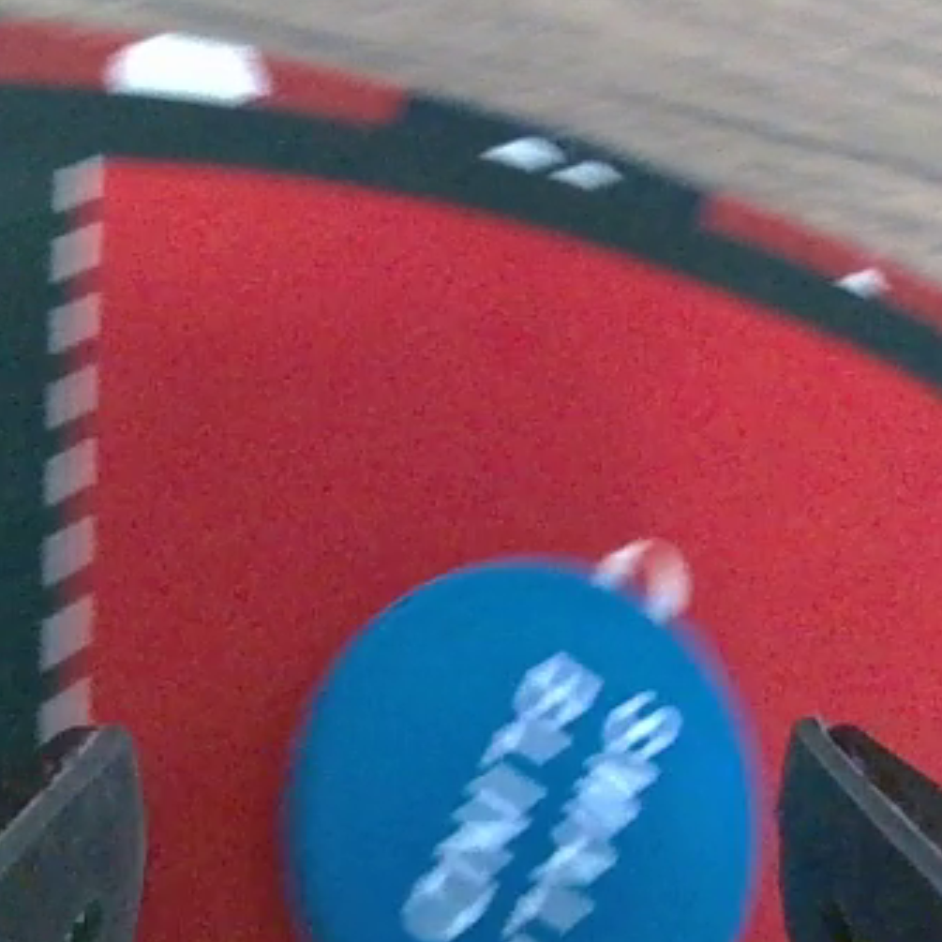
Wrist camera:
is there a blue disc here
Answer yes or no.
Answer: Yes
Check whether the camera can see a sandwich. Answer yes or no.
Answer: No
